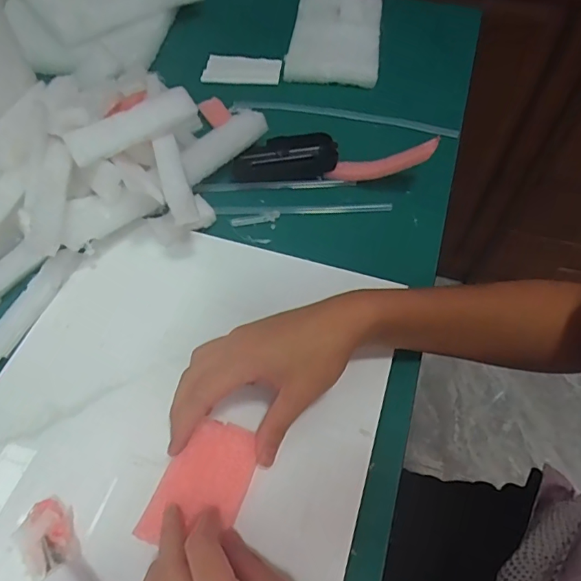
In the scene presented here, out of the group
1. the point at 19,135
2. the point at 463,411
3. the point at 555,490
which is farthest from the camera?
the point at 463,411

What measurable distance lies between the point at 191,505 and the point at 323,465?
9.6cm

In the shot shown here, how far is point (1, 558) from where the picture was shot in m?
0.32

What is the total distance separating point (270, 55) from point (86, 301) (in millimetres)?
423

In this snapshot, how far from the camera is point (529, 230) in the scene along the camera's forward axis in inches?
45.07

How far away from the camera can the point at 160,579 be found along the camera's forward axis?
27.6 cm

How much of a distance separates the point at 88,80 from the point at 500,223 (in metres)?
0.95

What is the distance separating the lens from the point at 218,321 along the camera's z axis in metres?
0.43

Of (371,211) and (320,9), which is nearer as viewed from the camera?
(371,211)

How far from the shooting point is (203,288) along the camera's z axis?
436 mm

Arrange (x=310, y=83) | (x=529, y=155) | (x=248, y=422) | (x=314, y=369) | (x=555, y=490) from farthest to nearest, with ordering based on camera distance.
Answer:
1. (x=529, y=155)
2. (x=310, y=83)
3. (x=555, y=490)
4. (x=248, y=422)
5. (x=314, y=369)

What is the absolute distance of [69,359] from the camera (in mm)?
400

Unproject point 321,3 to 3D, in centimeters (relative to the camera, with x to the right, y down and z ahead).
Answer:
(4.3, -40.4, 67.9)

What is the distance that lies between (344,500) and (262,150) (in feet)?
1.18

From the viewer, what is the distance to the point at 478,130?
39.61 inches

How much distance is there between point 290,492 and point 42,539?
163 millimetres

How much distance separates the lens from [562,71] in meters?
0.90

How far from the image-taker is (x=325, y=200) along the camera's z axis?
1.653 feet

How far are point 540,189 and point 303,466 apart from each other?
36.79 inches

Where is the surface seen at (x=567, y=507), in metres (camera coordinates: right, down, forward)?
(0.210, 0.164, 0.364)

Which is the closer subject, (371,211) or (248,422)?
(248,422)

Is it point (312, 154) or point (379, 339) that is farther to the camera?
point (312, 154)

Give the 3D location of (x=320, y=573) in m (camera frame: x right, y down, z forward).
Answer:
(0.020, 0.185, 0.315)
